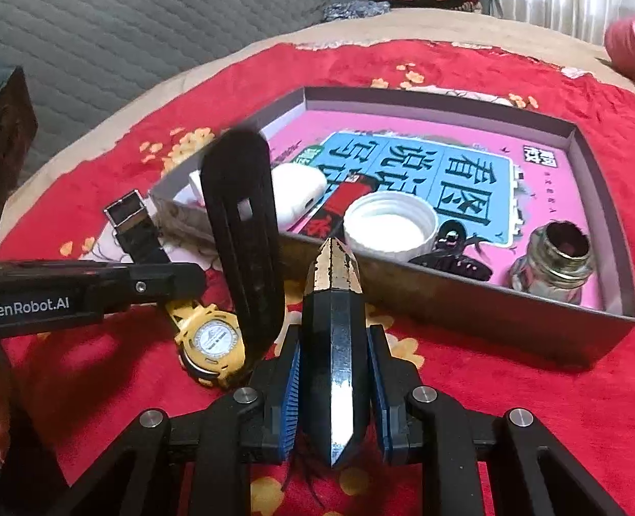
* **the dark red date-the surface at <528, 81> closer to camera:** no dark red date in this image
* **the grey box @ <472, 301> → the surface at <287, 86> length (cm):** 41
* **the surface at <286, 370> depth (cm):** 9
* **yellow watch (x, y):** <213, 337>
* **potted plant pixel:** not found
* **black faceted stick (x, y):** <334, 337>
